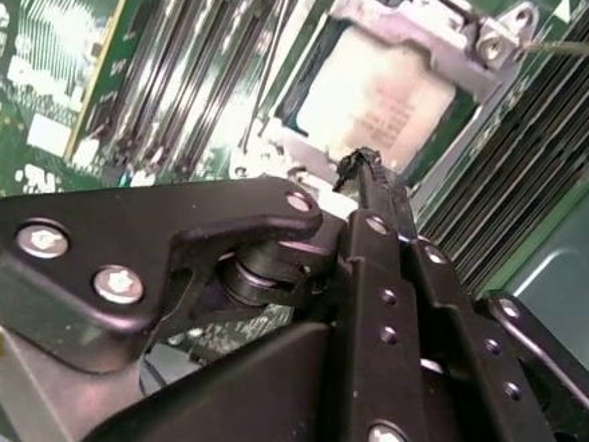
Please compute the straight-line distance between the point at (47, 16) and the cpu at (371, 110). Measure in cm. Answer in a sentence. Measured point to point, the point at (47, 16) and the cpu at (371, 110) are 10.9 centimeters apart.
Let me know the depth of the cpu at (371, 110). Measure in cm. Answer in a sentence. Measured from the camera, the cpu at (371, 110) is 17.7 centimeters away.
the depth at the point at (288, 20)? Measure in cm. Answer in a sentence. Looking through the camera, the point at (288, 20) is about 17.1 centimeters away.
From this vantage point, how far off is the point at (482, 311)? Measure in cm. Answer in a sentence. The distance between the lens and the point at (482, 311) is 12.0 centimeters.
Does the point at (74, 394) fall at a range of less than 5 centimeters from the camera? no
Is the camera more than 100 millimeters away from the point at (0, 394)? no
